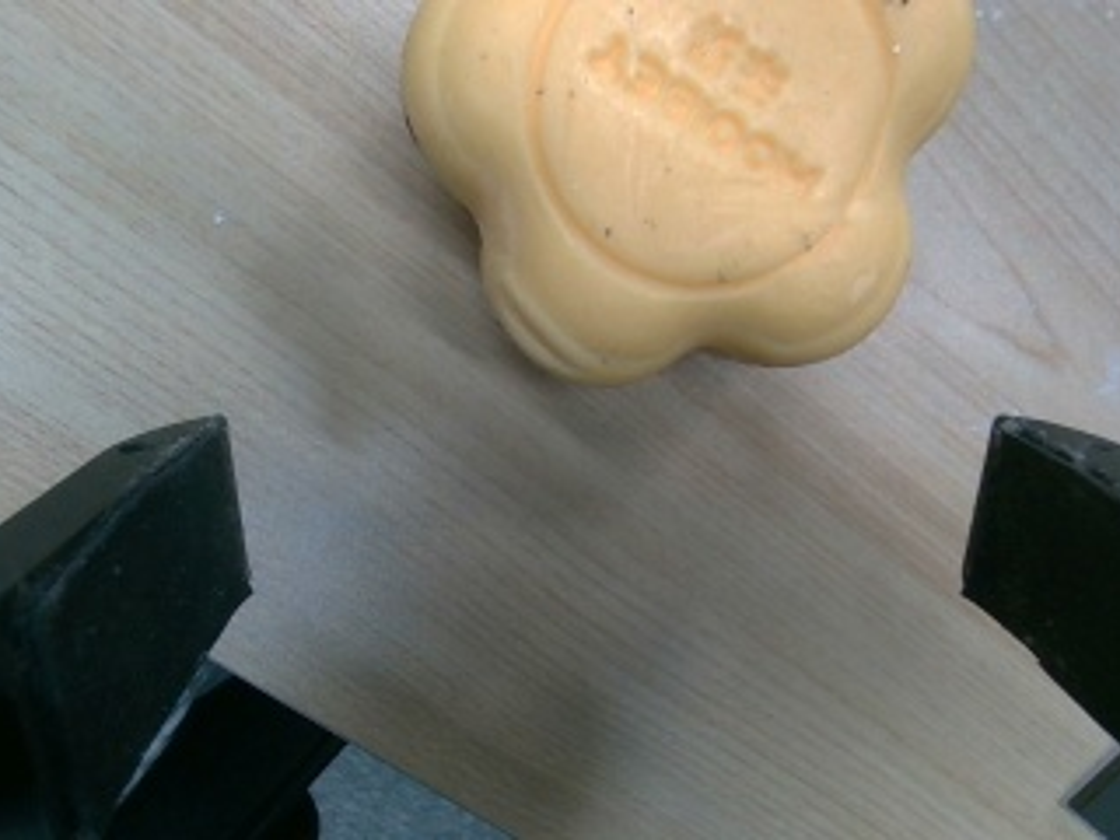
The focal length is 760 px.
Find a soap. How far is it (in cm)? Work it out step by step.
Position in the image: (670, 141)
Opposite edges: (449, 192), (901, 192)
Apparent span = 901 - 449 = 452 px
Real span ≈ 5.1 cm
Distance from the camera = focal length · real span / apparent span = 760 · 5.1 / 452 = 8.6 cm
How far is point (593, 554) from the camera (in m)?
0.126
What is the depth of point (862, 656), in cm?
13.2
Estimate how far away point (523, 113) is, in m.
0.080
